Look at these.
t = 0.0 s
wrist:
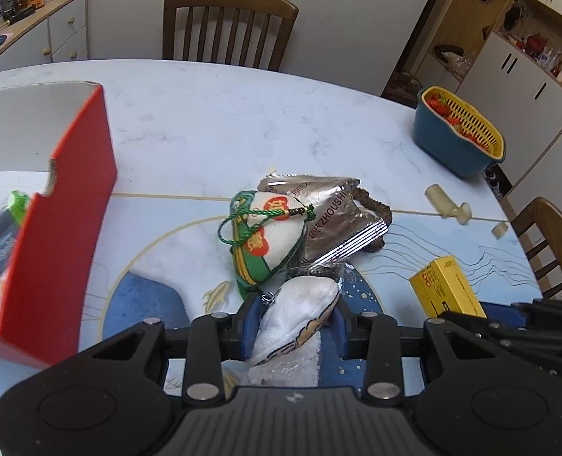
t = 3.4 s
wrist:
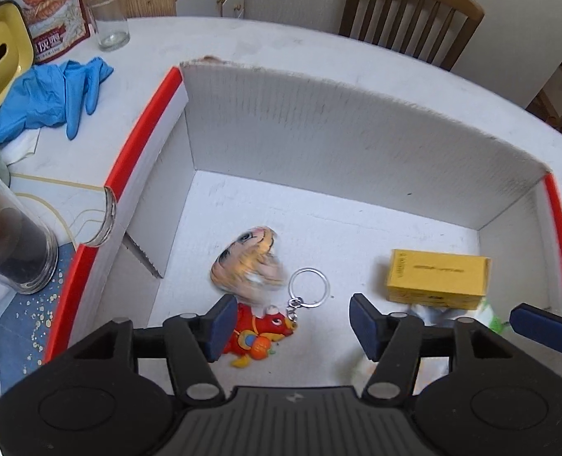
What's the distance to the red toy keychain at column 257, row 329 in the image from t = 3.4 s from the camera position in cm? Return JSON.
{"answer_cm": 19.4}
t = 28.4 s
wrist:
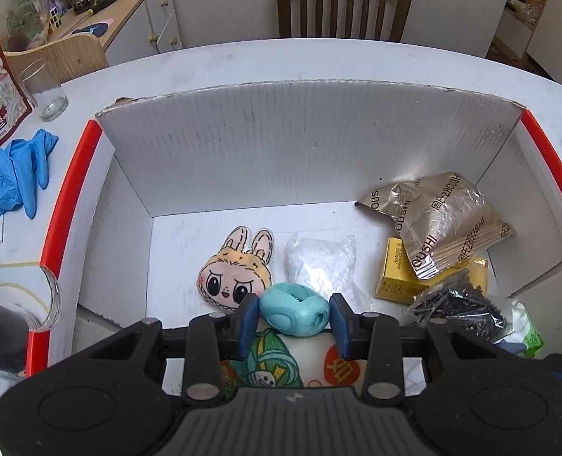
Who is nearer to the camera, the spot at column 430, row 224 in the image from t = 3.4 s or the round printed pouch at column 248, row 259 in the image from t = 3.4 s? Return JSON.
{"answer": "round printed pouch at column 248, row 259 in the image from t = 3.4 s"}
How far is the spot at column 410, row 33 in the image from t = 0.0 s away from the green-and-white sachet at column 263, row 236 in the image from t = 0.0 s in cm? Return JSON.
{"answer_cm": 126.9}
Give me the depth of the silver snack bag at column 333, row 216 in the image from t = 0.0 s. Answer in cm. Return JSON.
{"answer_cm": 24.9}
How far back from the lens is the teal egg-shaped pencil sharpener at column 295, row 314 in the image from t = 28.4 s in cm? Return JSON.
{"answer_cm": 13.8}
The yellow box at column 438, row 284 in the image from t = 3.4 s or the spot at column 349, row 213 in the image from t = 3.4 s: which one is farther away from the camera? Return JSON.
{"answer": "spot at column 349, row 213 in the image from t = 3.4 s"}
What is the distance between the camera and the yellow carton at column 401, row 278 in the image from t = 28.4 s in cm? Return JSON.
{"answer_cm": 17.1}
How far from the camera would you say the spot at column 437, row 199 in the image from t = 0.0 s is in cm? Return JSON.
{"answer_cm": 37.8}
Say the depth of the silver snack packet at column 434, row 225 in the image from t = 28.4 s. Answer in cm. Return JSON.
{"answer_cm": 17.0}
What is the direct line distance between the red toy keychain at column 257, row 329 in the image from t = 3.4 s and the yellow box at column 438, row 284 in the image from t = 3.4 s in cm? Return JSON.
{"answer_cm": 12.6}
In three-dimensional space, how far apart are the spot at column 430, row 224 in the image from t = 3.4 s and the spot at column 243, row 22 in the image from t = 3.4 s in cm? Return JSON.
{"answer_cm": 37.4}
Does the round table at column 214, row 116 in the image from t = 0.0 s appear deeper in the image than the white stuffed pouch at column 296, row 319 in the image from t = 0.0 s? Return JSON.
{"answer": true}
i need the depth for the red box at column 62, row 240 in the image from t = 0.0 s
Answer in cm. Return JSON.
{"answer_cm": 17.2}
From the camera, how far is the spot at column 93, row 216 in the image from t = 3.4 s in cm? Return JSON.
{"answer_cm": 22.9}
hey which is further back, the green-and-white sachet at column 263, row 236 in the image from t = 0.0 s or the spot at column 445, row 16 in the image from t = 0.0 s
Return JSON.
{"answer": "spot at column 445, row 16 in the image from t = 0.0 s"}
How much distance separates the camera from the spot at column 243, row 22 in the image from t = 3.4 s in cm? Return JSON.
{"answer_cm": 37.7}
